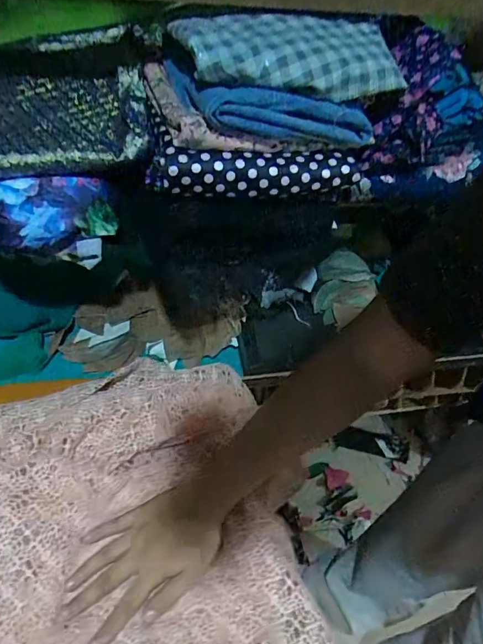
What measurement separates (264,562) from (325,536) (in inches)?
30.98

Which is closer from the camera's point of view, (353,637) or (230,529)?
(230,529)

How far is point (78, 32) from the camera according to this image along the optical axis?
563 mm

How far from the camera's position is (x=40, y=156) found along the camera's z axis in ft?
1.594

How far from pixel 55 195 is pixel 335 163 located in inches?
12.56

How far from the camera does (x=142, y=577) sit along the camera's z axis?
1.293 feet

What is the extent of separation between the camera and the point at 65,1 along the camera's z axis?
49.5cm

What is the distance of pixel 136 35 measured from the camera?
1.837 ft

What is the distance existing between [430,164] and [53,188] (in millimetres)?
475

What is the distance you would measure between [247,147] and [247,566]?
0.427 m

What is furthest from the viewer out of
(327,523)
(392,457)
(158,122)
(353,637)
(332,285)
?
(392,457)

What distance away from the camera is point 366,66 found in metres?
0.449

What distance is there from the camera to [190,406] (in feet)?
1.597

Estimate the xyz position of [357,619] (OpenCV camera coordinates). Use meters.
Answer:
(0.259, 0.666, 0.970)

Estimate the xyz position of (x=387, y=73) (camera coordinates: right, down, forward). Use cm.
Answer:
(15.2, -25.8, 45.9)

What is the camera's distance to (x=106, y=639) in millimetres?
366

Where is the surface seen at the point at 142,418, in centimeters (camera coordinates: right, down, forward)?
(-10.4, 10.1, 46.0)

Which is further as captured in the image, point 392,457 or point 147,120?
point 392,457

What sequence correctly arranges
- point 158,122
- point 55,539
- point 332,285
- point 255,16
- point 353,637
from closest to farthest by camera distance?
point 55,539
point 255,16
point 158,122
point 332,285
point 353,637

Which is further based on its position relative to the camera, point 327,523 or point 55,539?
point 327,523

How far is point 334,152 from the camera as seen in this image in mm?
516

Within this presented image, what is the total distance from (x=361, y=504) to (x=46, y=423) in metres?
0.949
